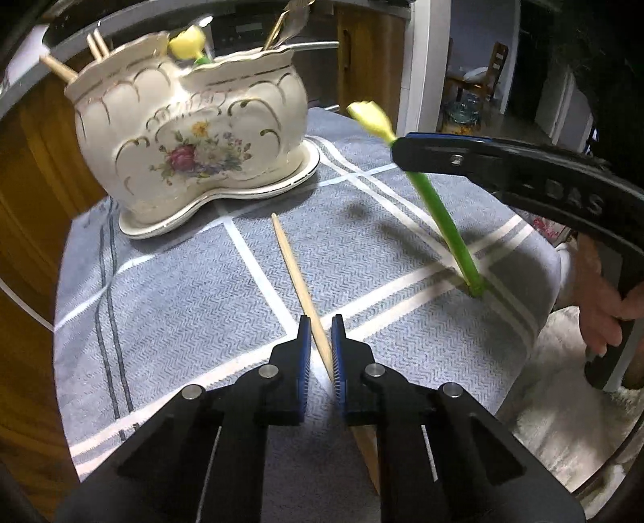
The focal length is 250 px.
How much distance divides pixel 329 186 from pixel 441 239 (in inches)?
4.00

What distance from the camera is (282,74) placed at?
0.120 m

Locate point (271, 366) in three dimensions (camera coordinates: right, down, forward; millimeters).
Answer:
(-17, 37, 82)

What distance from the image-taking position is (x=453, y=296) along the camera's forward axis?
0.136m

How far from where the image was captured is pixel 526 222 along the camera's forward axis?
6.87 inches

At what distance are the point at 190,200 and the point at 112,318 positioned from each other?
0.109 meters

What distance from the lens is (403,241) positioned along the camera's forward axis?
165 mm

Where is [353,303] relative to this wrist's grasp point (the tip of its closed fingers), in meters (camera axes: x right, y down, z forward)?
(0.020, -0.013, 0.008)

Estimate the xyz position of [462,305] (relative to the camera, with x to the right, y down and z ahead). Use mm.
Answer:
(87, 26, 132)

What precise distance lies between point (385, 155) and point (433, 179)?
0.187 feet

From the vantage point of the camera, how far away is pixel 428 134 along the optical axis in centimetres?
10.8

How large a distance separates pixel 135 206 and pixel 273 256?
0.113m

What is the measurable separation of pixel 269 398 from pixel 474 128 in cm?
160.5

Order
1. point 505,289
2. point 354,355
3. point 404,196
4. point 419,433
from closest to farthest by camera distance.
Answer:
point 419,433 < point 354,355 < point 505,289 < point 404,196

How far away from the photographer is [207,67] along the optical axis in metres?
0.096

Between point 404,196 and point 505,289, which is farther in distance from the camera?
point 404,196

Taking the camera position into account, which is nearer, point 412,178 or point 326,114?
point 412,178

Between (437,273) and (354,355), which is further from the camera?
(437,273)

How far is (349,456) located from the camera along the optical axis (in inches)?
3.47

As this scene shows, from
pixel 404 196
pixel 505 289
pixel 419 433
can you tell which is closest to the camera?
pixel 419 433

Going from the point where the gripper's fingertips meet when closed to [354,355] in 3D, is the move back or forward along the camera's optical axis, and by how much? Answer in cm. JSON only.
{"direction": "back", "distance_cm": 4.2}

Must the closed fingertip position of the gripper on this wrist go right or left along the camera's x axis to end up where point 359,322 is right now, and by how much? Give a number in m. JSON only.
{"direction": "right", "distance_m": 0.022}

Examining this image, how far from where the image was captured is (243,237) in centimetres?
17.4

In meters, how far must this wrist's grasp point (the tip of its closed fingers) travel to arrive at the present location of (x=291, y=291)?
0.029

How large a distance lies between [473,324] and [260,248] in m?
0.147

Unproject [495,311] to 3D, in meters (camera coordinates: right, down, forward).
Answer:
(0.113, 0.030, 0.127)

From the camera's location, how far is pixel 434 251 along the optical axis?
0.158 m
